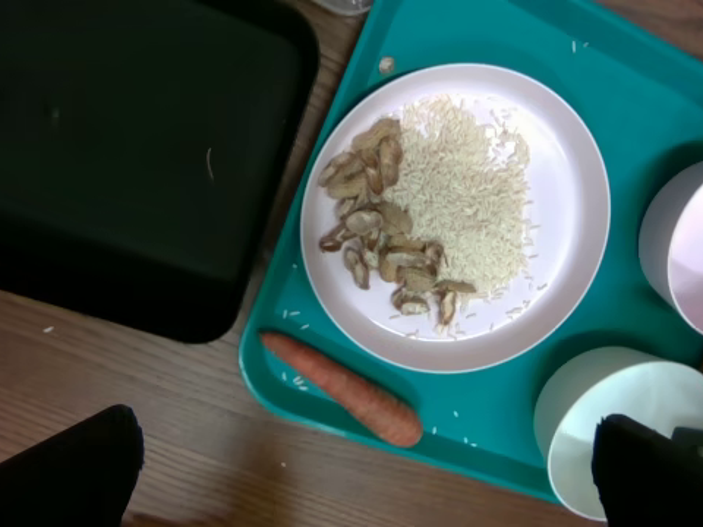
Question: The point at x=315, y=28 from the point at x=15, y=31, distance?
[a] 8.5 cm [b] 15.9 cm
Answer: b

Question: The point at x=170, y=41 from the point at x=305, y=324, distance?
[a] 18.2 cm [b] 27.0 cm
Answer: a

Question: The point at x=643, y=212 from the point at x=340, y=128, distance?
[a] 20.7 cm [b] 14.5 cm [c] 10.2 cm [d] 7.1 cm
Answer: a

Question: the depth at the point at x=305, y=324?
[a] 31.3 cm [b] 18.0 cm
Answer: a

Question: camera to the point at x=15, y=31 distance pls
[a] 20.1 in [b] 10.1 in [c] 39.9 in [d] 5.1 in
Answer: b

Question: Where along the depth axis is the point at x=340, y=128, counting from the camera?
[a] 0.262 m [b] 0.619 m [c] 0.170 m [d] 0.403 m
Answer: a

